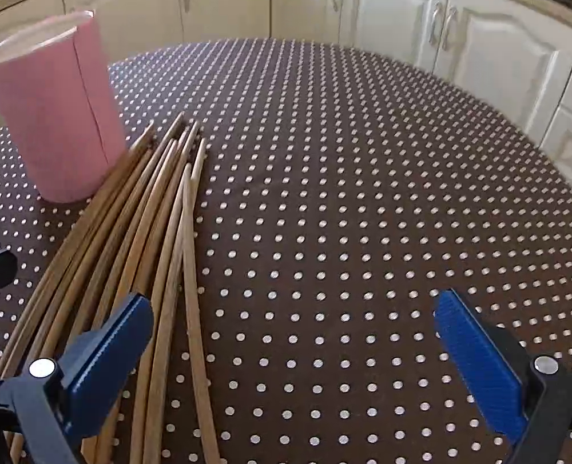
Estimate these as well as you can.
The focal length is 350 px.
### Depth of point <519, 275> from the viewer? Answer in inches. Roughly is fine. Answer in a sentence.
The camera is separated from point <519, 275> by 8 inches.

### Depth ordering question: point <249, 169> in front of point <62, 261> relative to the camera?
no

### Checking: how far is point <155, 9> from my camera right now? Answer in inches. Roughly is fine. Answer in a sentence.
Point <155, 9> lies at roughly 43 inches from the camera.

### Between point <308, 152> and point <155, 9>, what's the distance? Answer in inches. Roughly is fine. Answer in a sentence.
A straight line from point <308, 152> to point <155, 9> would be 49 inches long.

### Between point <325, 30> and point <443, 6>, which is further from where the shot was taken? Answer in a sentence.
Comparing point <325, 30> and point <443, 6>, the more distant object is point <325, 30>.

